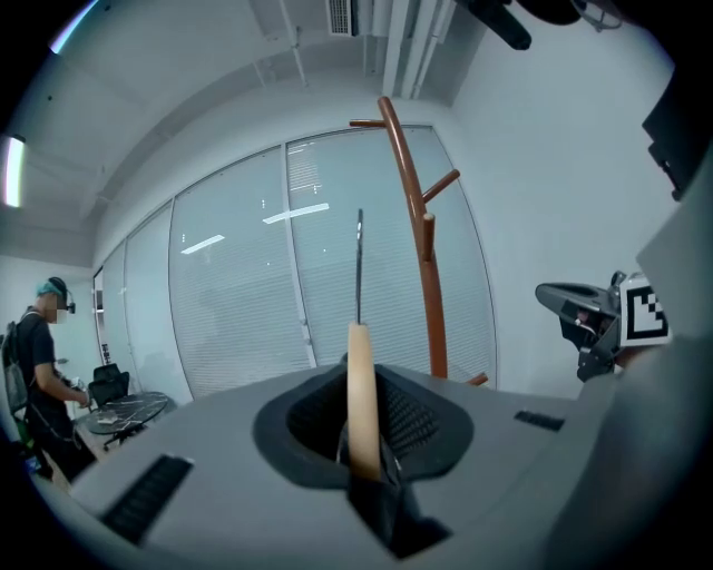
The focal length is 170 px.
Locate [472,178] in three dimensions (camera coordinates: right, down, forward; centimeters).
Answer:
(77.0, -70.2, 88.9)

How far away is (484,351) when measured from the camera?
84.9 cm

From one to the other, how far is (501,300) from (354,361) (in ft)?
3.839

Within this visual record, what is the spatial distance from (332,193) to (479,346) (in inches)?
49.40

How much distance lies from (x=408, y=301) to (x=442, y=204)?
0.624 m

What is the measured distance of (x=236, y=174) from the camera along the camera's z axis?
2.882 feet

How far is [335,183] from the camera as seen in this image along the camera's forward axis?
0.881m

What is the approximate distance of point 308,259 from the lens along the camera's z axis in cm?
85.6

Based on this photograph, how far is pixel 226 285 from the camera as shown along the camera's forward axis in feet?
2.768

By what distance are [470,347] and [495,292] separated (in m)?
0.369

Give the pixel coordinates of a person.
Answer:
(39, 345)

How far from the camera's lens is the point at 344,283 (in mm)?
852

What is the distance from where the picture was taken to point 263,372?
81.0 centimetres

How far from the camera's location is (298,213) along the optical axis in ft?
2.856

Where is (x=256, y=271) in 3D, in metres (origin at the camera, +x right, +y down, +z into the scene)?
(-0.558, -0.067, 0.848)
